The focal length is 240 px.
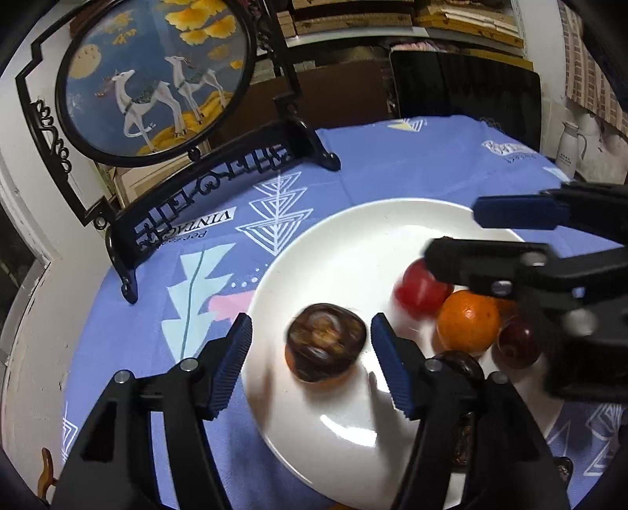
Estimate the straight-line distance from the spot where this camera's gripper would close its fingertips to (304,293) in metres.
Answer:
0.070

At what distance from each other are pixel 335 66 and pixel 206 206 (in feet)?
2.906

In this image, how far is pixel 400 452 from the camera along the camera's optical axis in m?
0.107

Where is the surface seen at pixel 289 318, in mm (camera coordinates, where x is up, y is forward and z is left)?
(-48, 186, 17)

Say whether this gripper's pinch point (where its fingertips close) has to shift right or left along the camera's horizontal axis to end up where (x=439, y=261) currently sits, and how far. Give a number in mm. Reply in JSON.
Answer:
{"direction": "right", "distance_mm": 50}

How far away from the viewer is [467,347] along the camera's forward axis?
11.8cm

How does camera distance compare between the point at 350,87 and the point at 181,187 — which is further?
the point at 350,87

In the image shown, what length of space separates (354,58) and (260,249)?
1.069 m

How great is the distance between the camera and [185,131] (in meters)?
0.275

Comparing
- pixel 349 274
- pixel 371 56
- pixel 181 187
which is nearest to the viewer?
pixel 349 274

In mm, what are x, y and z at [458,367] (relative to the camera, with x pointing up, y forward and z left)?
(-62, 107, -83)

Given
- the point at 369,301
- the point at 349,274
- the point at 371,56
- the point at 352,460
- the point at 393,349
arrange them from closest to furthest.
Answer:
the point at 393,349
the point at 352,460
the point at 369,301
the point at 349,274
the point at 371,56

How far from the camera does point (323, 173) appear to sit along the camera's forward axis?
377mm

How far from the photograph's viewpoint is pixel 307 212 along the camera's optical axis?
30.5 centimetres

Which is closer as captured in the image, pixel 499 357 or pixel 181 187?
pixel 499 357

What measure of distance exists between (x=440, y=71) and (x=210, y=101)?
2286 millimetres

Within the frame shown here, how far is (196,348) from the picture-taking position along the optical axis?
7.91 inches

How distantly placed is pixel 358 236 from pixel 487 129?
0.478 m

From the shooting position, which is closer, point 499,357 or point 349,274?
point 499,357

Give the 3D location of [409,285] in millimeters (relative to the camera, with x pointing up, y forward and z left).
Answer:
(-20, 160, -70)

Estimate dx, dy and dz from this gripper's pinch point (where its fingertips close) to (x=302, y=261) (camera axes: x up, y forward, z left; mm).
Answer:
(32, 79, 7)

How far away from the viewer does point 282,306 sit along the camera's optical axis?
7.40 inches

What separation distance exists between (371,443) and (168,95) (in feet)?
1.400

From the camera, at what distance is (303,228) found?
283mm

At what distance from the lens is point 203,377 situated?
0.226ft

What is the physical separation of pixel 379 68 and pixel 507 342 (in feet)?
3.658

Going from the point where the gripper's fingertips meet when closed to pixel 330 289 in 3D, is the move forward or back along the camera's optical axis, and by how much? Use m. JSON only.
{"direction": "forward", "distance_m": 0.073}
